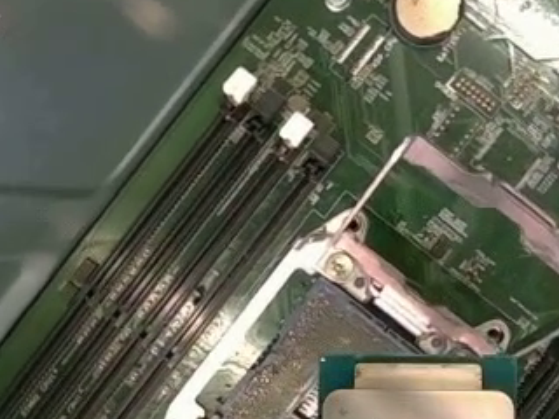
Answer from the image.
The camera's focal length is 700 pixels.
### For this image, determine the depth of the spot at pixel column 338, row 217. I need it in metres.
0.21 m

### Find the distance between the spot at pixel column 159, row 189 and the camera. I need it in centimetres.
22 cm

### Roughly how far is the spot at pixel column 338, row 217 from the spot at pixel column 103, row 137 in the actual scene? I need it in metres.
0.07 m

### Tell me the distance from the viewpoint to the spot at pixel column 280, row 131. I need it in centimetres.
21 cm

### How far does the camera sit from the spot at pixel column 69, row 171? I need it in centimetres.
19 cm

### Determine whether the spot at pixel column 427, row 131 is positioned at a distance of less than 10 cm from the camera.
no

